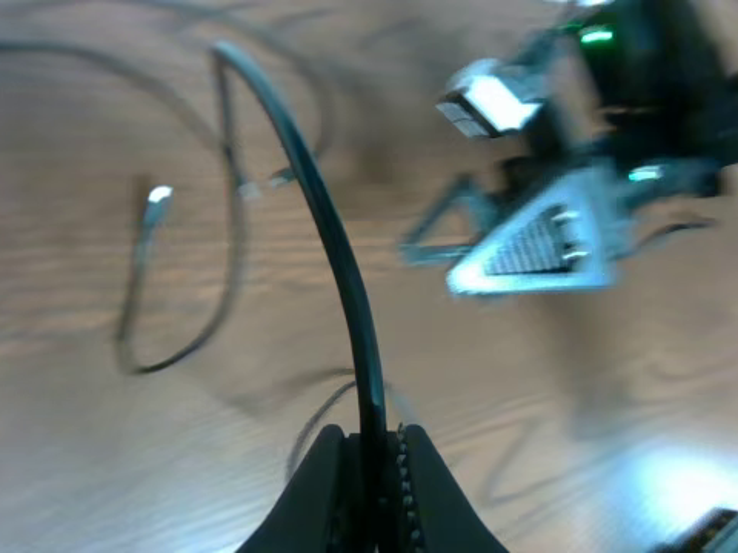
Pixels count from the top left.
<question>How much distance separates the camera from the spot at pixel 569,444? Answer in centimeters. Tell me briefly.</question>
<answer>Approximately 52.6 centimetres.</answer>
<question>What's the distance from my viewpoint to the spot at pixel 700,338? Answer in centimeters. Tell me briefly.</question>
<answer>It's roughly 69.1 centimetres from the lens.</answer>
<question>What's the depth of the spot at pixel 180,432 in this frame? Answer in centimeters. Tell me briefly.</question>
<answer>35.5 centimetres from the camera.</answer>
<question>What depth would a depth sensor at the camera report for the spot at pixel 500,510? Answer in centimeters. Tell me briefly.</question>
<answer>46.4 centimetres from the camera.</answer>
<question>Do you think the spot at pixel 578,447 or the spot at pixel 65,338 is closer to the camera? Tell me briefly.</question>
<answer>The spot at pixel 65,338 is nearer.</answer>
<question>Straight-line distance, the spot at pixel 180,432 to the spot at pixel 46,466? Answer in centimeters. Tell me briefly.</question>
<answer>Close to 8.1 centimetres.</answer>
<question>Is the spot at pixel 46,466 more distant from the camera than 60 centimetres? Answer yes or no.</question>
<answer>No.</answer>
